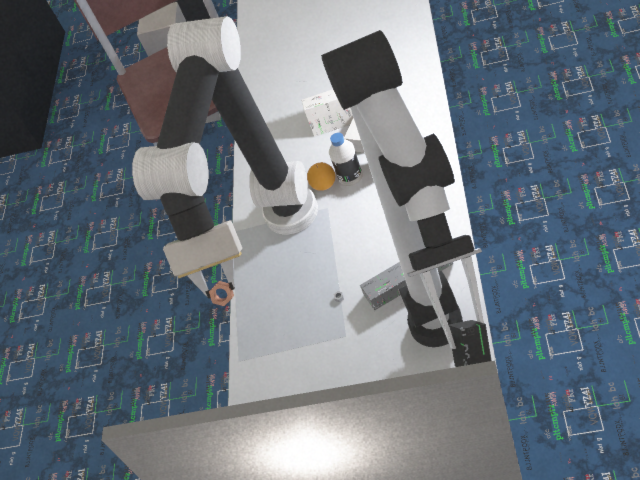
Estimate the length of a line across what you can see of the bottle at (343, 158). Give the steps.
Actual size ≈ 5.6 cm
Opposite edges: (332, 163), (355, 155)
Apparent size = √((355 − 332)² + (163 − 155)²) = 24 px
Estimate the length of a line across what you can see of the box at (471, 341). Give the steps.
Actual size ≈ 4.8 cm
Opposite edges: (455, 344), (487, 339)
Apparent size = √((487 − 455)² + (344 − 339)²) = 32 px
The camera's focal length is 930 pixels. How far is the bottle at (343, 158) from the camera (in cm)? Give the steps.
Distance = focal length × actual size / apparent size = 930 × 5.6 / 24 = 217.0 cm
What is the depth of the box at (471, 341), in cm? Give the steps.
Distance = focal length × actual size / apparent size = 930 × 4.8 / 32 = 139.5 cm
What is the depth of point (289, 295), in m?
2.00
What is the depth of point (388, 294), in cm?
190.7
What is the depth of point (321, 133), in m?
2.27
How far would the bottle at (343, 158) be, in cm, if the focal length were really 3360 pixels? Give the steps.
Distance = focal length × actual size / apparent size = 3360 × 5.6 / 24 = 784.0 cm
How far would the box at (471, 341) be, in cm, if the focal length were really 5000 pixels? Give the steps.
Distance = focal length × actual size / apparent size = 5000 × 4.8 / 32 = 750.0 cm
